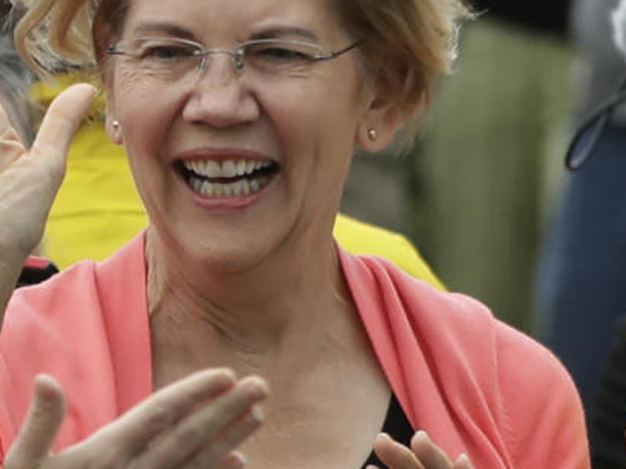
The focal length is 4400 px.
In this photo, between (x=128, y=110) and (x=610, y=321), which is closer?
(x=128, y=110)

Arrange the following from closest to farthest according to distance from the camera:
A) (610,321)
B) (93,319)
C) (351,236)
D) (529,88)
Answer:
1. (93,319)
2. (351,236)
3. (610,321)
4. (529,88)

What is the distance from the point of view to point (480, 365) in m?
5.74

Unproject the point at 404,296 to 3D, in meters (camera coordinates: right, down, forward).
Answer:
(0.12, 0.08, 5.96)

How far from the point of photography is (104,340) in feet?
18.2

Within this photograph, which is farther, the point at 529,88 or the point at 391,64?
the point at 529,88

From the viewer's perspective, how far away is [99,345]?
5511 mm

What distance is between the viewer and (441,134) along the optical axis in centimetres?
1412

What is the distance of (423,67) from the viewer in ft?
20.0

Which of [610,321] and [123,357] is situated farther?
[610,321]

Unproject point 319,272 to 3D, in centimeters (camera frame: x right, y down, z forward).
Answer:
(1, 5, 597)

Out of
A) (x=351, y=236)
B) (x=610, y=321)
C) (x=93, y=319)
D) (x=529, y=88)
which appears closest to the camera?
(x=93, y=319)

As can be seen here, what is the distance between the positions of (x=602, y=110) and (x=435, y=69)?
699mm

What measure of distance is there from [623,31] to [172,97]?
184cm

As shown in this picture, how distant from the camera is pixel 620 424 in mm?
7687

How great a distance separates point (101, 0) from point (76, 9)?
0.05 m

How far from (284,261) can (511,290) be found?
837 centimetres

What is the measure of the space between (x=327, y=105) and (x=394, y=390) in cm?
40

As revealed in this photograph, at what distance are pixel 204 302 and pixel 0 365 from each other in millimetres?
473

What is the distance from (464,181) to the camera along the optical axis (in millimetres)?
14092

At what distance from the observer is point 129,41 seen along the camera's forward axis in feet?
18.8

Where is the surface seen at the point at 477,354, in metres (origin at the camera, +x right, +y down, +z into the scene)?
(0.22, 0.16, 5.77)

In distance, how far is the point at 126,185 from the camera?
7324mm
